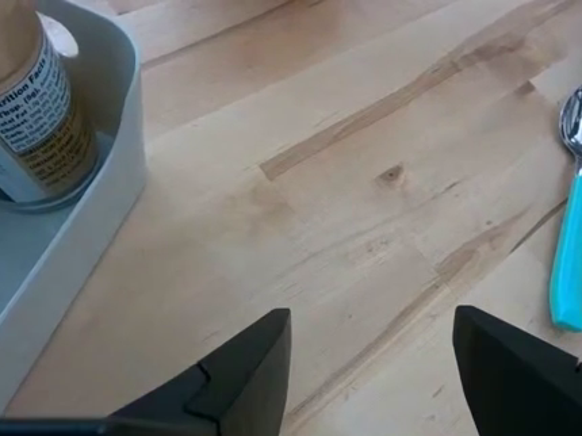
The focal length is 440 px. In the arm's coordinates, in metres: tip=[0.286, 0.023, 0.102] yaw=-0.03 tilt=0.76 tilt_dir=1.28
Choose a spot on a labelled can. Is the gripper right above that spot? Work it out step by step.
Labelled can: at (0, 115)
Going straight down, the gripper lands at: (297, 372)
Gap right in the picture ~ -0.117 m
Gap up in the picture ~ 0.074 m
Picture right, in the arm's axes = (cos(yaw), sin(yaw)) = (cos(-0.03), sin(-0.03)) = (1.000, -0.030)
Picture up, in the arm's axes = (-sin(yaw), cos(yaw)) = (0.030, 1.000)
Move = gap right * picture right + gap up * picture up = -0.117 * (1.000, -0.030) + 0.074 * (0.030, 1.000) = (-0.115, 0.078) m
Goal = tip + move = (0.286, 0.023) + (-0.115, 0.078) = (0.171, 0.101) m
Length of the move = sqrt((-0.115)**2 + 0.078**2) = 0.139 m
Lined up (within 0.02 m)? 0.139 >= 0.02, so no
